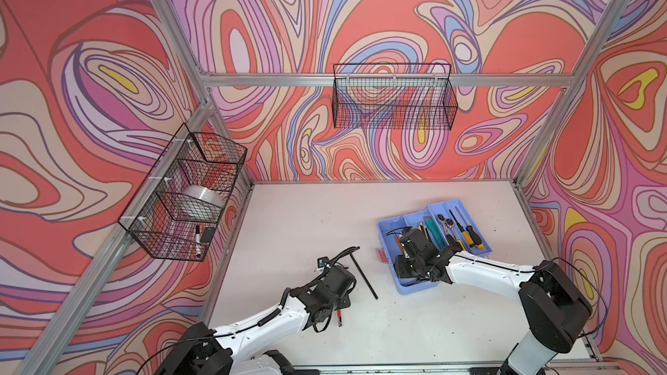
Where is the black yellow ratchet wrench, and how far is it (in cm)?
(450, 222), 94.9 cm
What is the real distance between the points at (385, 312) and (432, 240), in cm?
27.9
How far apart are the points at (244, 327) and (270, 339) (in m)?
0.064
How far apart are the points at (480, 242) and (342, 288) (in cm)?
46.8
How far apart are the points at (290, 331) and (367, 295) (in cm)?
39.0
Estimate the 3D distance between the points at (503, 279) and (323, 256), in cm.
47.6
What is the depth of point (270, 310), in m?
0.538
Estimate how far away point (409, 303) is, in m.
0.900
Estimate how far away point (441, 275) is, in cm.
65.9
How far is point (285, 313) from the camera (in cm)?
54.9
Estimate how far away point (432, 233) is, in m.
0.971
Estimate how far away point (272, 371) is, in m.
0.609
